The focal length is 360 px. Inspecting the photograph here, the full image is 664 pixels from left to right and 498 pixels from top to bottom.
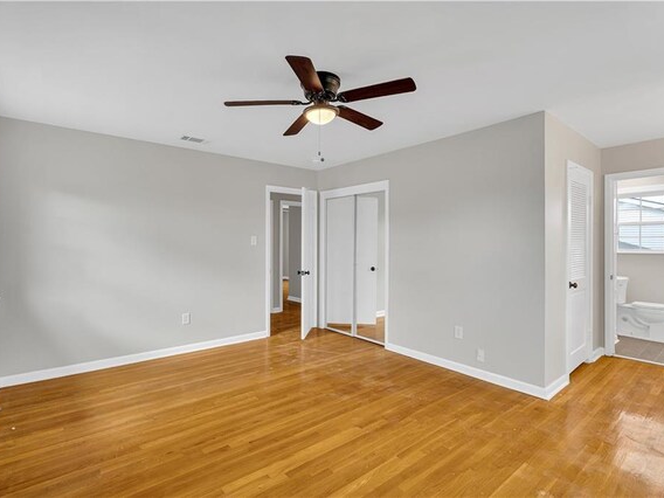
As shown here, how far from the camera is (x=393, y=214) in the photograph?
4.44m

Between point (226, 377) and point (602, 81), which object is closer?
point (602, 81)

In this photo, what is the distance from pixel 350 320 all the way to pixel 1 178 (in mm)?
4323

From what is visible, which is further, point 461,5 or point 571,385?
point 571,385

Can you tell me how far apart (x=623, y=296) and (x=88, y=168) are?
721cm

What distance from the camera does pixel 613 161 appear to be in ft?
13.8

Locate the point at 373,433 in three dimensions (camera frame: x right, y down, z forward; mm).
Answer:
(287, 1285, 2525)

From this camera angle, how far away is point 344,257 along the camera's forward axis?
5365mm

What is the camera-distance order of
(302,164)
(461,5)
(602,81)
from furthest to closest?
(302,164)
(602,81)
(461,5)

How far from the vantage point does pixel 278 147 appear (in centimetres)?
429

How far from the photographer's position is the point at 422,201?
13.5 ft

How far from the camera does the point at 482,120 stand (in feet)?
11.0

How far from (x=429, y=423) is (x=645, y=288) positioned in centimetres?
481

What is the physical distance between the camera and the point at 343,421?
2.69 meters

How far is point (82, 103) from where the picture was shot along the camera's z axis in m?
2.93

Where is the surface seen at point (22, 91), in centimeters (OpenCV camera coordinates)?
(-238, -121, 271)

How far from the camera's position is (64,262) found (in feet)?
11.6

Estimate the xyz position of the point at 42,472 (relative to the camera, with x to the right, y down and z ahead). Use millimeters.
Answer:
(-1672, 1292, 2043)

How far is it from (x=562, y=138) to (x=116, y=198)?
451 cm

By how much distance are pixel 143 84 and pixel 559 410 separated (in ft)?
13.2

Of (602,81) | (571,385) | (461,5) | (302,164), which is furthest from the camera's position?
(302,164)

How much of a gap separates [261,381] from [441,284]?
2113 millimetres

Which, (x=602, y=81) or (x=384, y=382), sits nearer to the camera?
(x=602, y=81)
